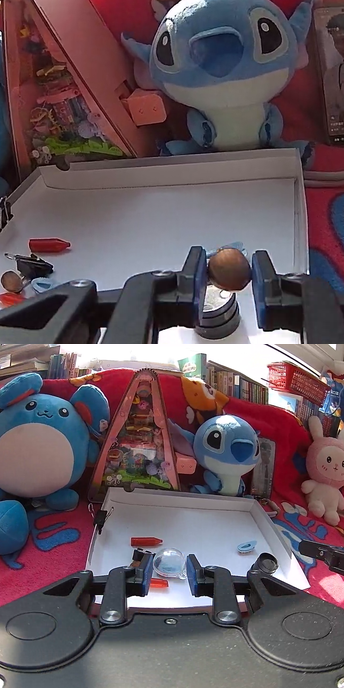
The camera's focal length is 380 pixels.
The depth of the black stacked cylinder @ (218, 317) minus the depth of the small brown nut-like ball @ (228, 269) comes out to 98 mm.
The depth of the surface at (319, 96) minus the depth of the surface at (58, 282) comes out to 92 mm.
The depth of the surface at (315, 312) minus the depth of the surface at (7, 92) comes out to -314 mm.
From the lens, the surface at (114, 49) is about 428 mm away.
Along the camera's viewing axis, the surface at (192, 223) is 332 mm out.
